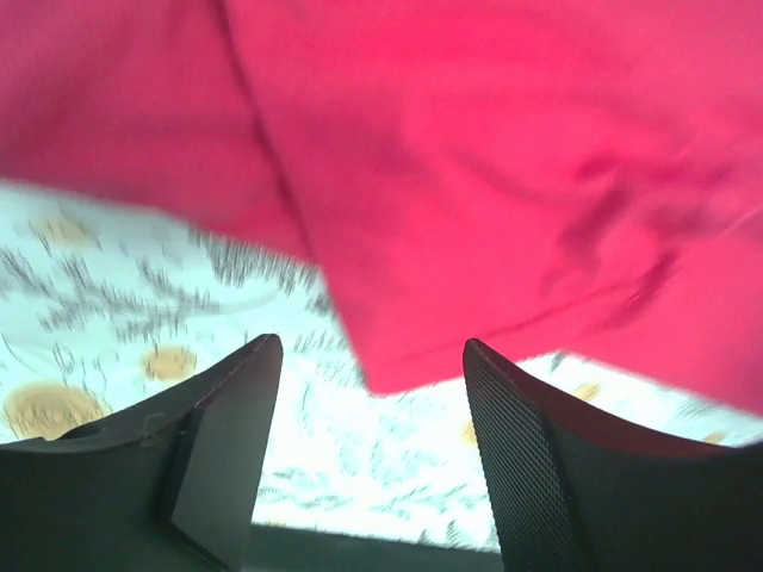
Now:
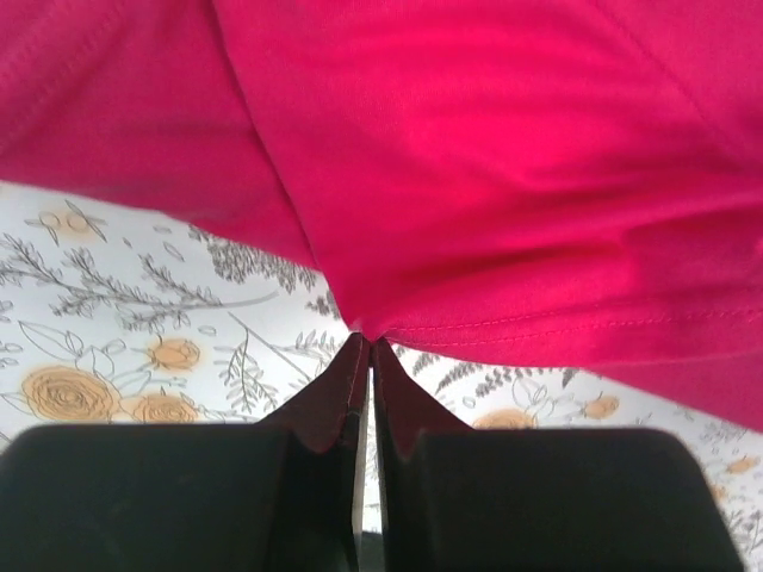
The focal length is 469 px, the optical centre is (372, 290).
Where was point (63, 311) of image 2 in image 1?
[53, 325]
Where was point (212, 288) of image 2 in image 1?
[211, 290]
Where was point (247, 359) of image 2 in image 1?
hidden
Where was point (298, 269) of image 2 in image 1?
[298, 271]
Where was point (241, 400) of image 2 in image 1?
hidden
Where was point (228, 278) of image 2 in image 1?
[227, 284]
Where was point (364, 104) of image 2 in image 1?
[367, 103]
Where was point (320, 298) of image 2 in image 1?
[318, 299]
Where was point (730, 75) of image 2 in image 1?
[692, 74]
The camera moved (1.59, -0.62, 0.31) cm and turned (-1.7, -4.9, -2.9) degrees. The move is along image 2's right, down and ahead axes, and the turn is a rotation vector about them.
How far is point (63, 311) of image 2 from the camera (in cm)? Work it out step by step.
Match in image 1: (53, 325)
Lens distortion: small
Without the rotation = (53, 325) rotated by (1.7, 4.9, 2.9) degrees = (108, 295)
Shift in x = 108 - 63 = 45 px
Pixels from centre = 108 - 372 = -264 px
Depth = (focal length · move right - pixels from centre · move ahead) / shift = (469 · 1.59 - (-264) · 0.31) / 45 = (745.71 - (-81.84)) / 45 = 827.55 / 45 = 18.4 cm
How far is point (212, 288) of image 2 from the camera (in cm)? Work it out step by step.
Match in image 1: (211, 290)
Lens distortion: small
Without the rotation = (211, 290) rotated by (1.7, 4.9, 2.9) degrees = (255, 269)
Shift in x = 255 - 212 = 43 px
Pixels from centre = 255 - 372 = -117 px
Depth = (focal length · move right - pixels from centre · move ahead) / shift = (469 · 1.59 - (-117) · 0.31) / 43 = (745.71 - (-36.27)) / 43 = 781.98 / 43 = 18.2 cm
